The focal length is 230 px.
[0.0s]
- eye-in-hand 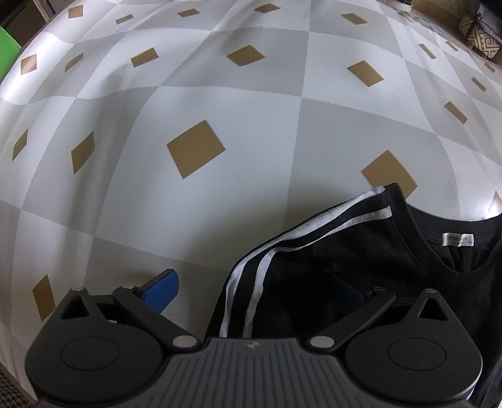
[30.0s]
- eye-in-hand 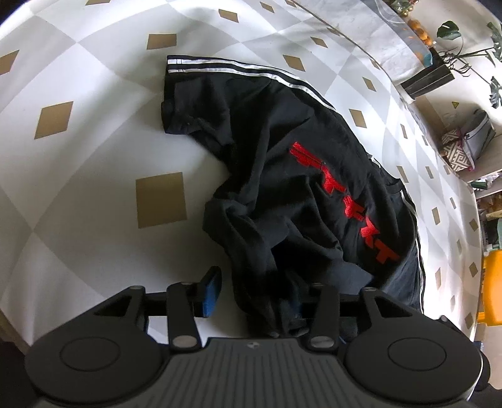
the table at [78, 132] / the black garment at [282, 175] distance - 22 cm
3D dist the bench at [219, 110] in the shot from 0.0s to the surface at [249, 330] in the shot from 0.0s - 19 cm
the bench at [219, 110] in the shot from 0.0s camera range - 21 cm
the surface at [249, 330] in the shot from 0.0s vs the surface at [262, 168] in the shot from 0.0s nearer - the surface at [249, 330] in the shot from 0.0s
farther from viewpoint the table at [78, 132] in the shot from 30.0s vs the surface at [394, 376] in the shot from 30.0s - the table at [78, 132] in the shot from 30.0s
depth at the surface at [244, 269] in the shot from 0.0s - 15 cm
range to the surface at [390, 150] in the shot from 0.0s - 18 cm
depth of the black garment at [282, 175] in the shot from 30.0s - 24 cm
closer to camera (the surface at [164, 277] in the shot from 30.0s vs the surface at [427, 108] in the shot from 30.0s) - the surface at [164, 277] in the shot from 30.0s
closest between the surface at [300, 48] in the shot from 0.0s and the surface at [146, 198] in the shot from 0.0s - the surface at [146, 198] in the shot from 0.0s
